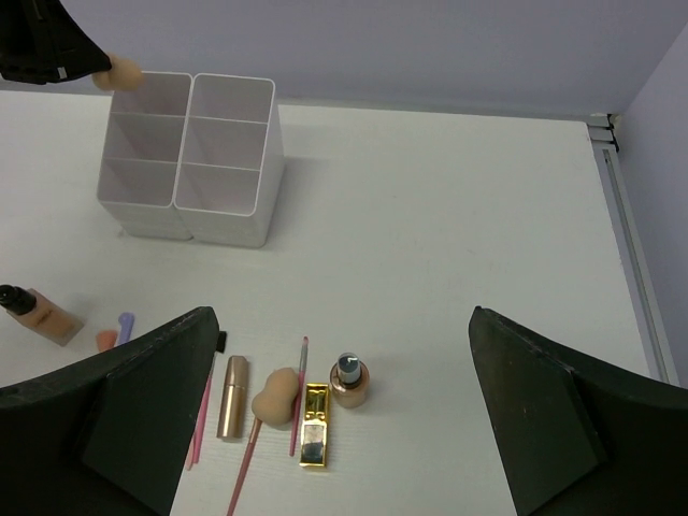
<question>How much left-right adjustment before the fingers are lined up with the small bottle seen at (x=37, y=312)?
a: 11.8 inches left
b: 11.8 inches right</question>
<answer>a</answer>
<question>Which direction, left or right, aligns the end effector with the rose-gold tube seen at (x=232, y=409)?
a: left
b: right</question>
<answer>a</answer>
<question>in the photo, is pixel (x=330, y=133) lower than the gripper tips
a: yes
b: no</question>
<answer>b</answer>
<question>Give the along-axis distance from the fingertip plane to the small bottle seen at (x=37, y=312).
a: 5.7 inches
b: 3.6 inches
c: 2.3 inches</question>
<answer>a</answer>
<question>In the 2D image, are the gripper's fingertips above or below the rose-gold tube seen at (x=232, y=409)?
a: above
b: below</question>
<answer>a</answer>
